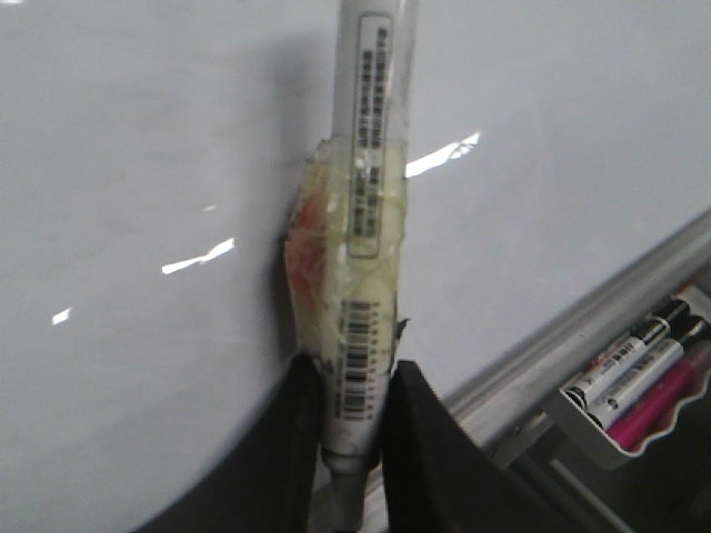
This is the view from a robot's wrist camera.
Input: Is the marker seen at (373, 222) at less than 7.1 cm from the camera?
Output: No
Input: I need to know: is point (427, 339) over 10 cm from the camera?
Output: Yes
Input: distance from camera to point (553, 171)?
Output: 18.2 cm
Input: Straight-line distance, point (31, 137) to the marker seen at (373, 222)?
Output: 6.6 cm
Input: Tell me how far it is between point (153, 130) and point (292, 222).
Output: 3.5 cm
Input: What depth does the camera see point (292, 222) at?
Output: 11.1 cm
Input: distance from point (583, 244) to point (693, 251)?
Output: 6.7 cm
